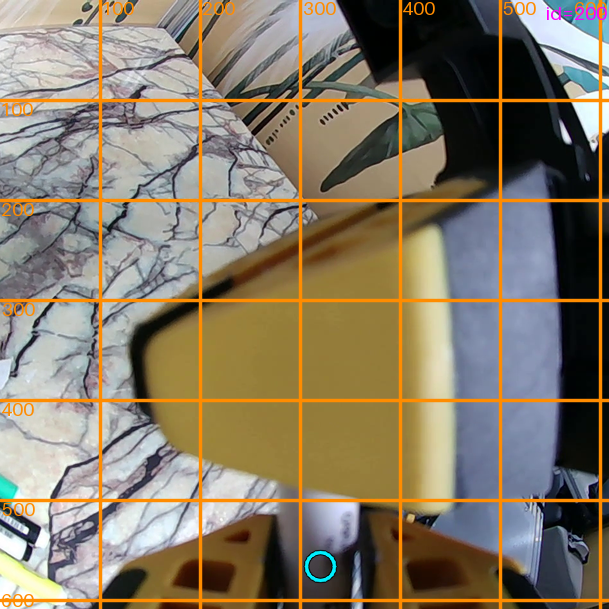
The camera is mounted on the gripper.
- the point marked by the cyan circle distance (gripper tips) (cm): 2.0
